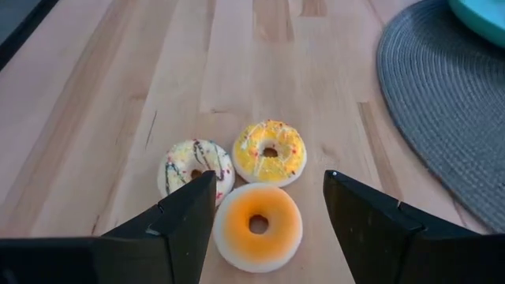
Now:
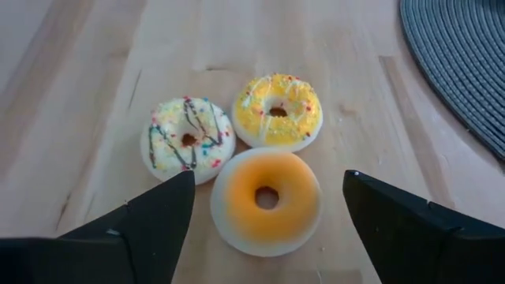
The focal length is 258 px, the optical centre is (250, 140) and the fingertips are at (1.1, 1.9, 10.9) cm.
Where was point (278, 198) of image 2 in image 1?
[268, 225]
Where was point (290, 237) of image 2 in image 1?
[276, 256]
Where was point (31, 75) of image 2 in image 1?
[65, 113]
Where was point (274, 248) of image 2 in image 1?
[263, 266]
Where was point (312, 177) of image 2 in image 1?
[295, 208]
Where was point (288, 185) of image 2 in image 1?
[275, 214]
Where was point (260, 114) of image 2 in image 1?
[255, 155]
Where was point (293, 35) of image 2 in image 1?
[285, 83]
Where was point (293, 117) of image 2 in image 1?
[282, 158]
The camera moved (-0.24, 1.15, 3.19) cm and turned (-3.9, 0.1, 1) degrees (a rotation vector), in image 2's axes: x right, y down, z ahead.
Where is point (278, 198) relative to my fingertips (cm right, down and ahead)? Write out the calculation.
In image 1: (268, 225)
Lens distortion: small
Corrected for the turn = (268, 225) rotated by (3.9, -0.1, -1) degrees = (268, 206)
Shift in x = 268 - 278 = -10 px
Pixels from centre = 268 - 250 = 18 px
Depth = (focal length * move right - pixels from centre * move ahead) / shift = (258 * (-0.24) - 18 * 3.19) / (-10) = (-61.92 - 57.42) / (-10) = -119.34 / (-10) = 11.9 cm
Right of the camera = (x - centre x) * depth / focal length = (278 - 250) * 11.9 / 258 = 1.3 cm
Down from the camera = (y - centre y) * depth / focal length = (198 - 140) * 11.9 / 258 = 2.7 cm
Offset = (right, down, depth) - fingertips = (1.3, 2.7, 11.9) - (1.1, 1.9, 10.9) = (0.2, 0.8, 1.0) cm
Between the fingers? maybe
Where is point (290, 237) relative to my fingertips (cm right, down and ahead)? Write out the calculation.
In image 1: (276, 256)
Lens distortion: small, but the point shifts too little to triangulate reliably
Depth by eye: about 10.3 cm
Right of the camera = (x - centre x) * depth / focal length = (290 - 250) * 10.3 / 258 = 1.6 cm
Down from the camera = (y - centre y) * depth / focal length = (237 - 140) * 10.3 / 258 = 3.9 cm
Offset = (right, down, depth) - fingertips = (1.6, 3.9, 10.3) - (1.1, 1.9, 10.9) = (0.5, 2.0, -0.6) cm
Between the fingers? maybe
